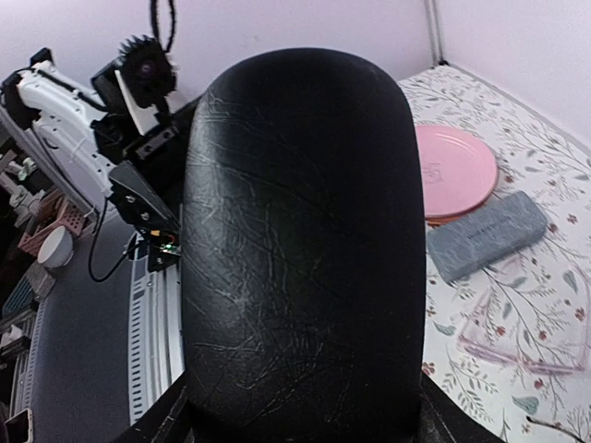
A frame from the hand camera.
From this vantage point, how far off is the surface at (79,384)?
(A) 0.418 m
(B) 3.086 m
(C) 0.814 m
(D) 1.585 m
(A)
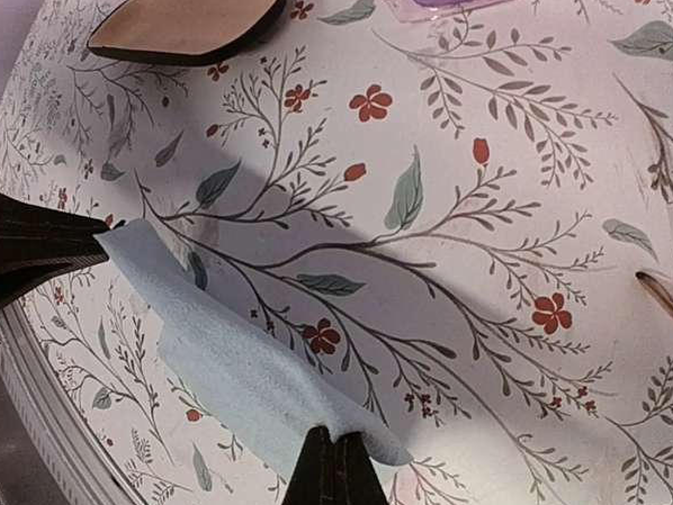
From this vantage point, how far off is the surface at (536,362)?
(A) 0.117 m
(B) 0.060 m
(A)
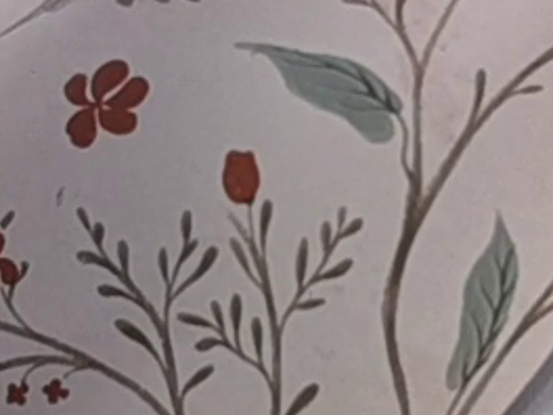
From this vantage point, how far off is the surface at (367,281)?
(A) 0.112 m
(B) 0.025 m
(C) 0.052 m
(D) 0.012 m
(A)
